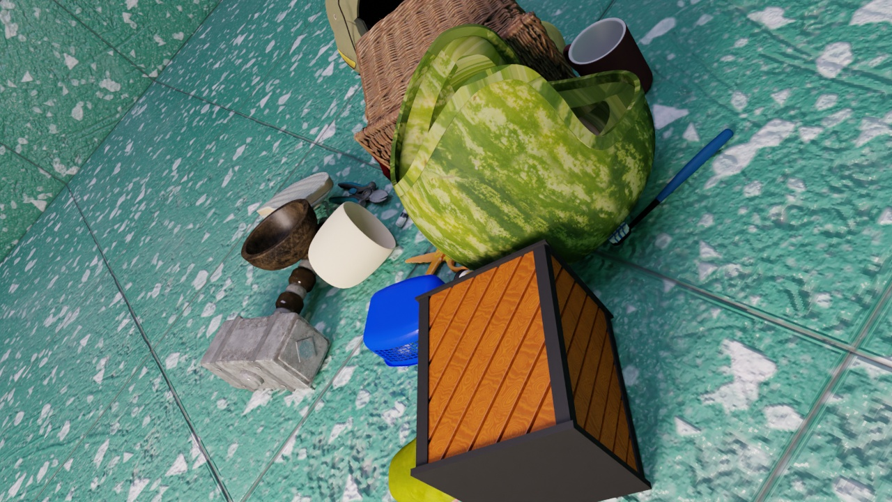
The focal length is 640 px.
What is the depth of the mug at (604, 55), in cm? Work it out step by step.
Edge pixels: (566, 51), (652, 75)
True size parallel to the image plane ≈ 11.0 cm
Size in pixels = √((652 - 566)² + (75 - 51)²) = 89 px
Distance = focal length · true size / size in pixels = 640 · 11.0 / 89 = 79.1 cm
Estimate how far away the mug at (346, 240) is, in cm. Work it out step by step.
Edge pixels: (376, 217), (321, 278)
True size parallel to the image plane ≈ 11.7 cm
Size in pixels = √((376 - 321)² + (278 - 217)²) = 82 px
Distance = focal length · true size / size in pixels = 640 · 11.7 / 82 = 91.3 cm
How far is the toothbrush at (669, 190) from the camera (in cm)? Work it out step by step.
Edge pixels: (610, 244), (730, 129)
True size parallel to the image plane ≈ 17.2 cm
Size in pixels = √((730 - 610)² + (244 - 129)²) = 166 px
Distance = focal length · true size / size in pixels = 640 · 17.2 / 166 = 66.3 cm
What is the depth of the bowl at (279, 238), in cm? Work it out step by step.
Edge pixels: (243, 258), (313, 208)
True size parallel to the image plane ≈ 12.5 cm
Size in pixels = √((313 - 243)² + (258 - 208)²) = 86 px
Distance = focal length · true size / size in pixels = 640 · 12.5 / 86 = 93.0 cm
